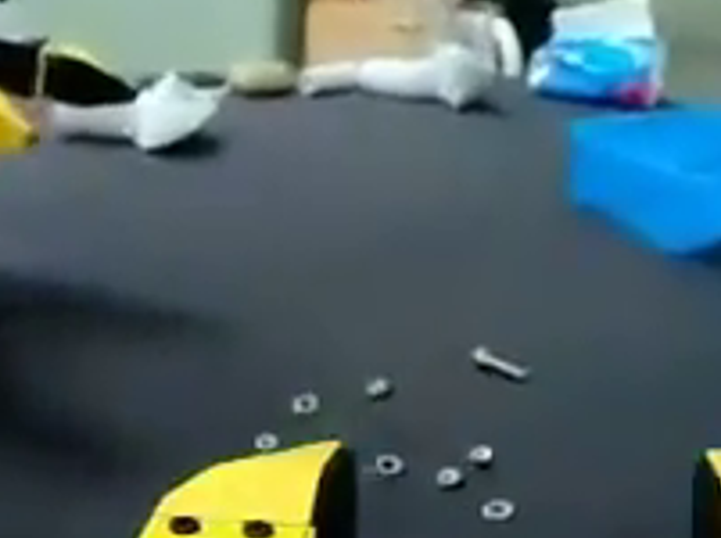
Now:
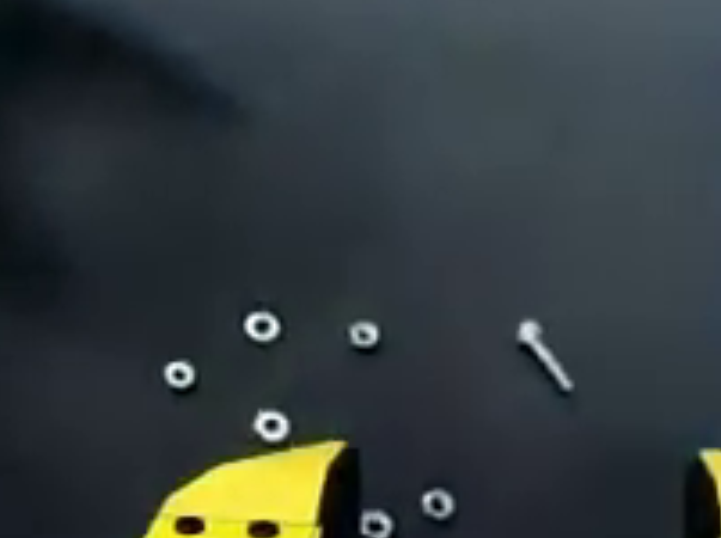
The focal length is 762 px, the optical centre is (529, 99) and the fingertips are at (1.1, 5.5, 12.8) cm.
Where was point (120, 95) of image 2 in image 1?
[104, 325]
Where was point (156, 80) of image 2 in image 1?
[115, 318]
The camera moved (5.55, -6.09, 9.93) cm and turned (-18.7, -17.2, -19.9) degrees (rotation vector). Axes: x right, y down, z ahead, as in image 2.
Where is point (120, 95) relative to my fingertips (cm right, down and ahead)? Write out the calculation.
In image 1: (104, 325)
Lens distortion: too large to triangulate
Estimated depth ≈ 26.1 cm
Right of the camera ≈ -15.6 cm
Down from the camera ≈ -0.2 cm
From the fingertips = (right, down, depth) - fingertips = (-15.6, -0.2, 26.1) - (1.1, 5.5, 12.8) = (-16.7, -5.7, 13.3) cm
If I closed now, would that point be between the fingertips? no
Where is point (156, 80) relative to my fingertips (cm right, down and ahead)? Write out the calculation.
In image 1: (115, 318)
Lens distortion: too large to triangulate
Estimated depth ≈ 27.3 cm
Right of the camera ≈ -14.6 cm
Down from the camera ≈ -0.7 cm
From the fingertips = (right, down, depth) - fingertips = (-14.6, -0.7, 27.3) - (1.1, 5.5, 12.8) = (-15.7, -6.2, 14.5) cm
If I closed now, would that point be between the fingertips? no
